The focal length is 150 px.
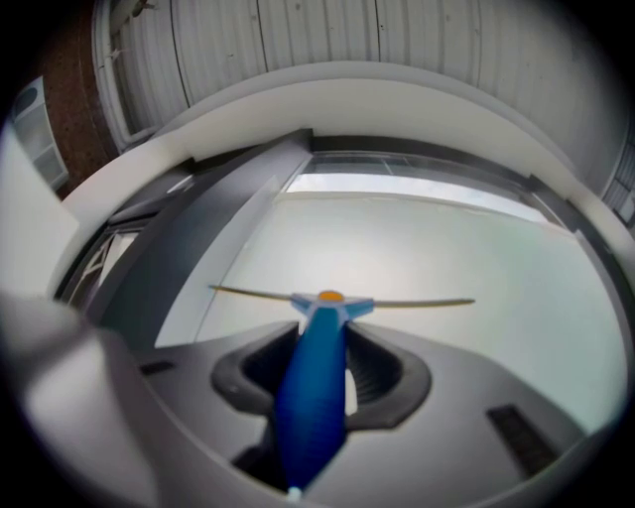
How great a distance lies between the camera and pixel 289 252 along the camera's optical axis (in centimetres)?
24.1

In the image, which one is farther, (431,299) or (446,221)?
(446,221)

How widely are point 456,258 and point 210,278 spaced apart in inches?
15.41

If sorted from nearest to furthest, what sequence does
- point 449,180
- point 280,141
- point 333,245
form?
point 333,245 < point 280,141 < point 449,180

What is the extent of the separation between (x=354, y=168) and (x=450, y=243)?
52.6 centimetres

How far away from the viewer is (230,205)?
8.79 inches

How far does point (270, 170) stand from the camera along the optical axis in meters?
0.33

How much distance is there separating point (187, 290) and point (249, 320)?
91 mm

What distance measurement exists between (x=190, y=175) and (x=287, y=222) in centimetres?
122.0

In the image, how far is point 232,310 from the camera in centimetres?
17.8

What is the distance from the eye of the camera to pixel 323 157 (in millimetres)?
693

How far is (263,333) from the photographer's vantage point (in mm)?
78

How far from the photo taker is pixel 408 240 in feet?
0.77

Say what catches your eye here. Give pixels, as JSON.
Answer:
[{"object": "squeegee", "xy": [315, 396]}, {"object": "window glass", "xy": [465, 247]}]

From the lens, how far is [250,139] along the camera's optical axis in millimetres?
753

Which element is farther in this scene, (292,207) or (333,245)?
(292,207)

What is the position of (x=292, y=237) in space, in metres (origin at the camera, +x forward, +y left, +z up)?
(0.265, 0.051, 0.023)

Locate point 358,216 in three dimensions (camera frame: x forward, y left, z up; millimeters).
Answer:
(290, -77, 68)
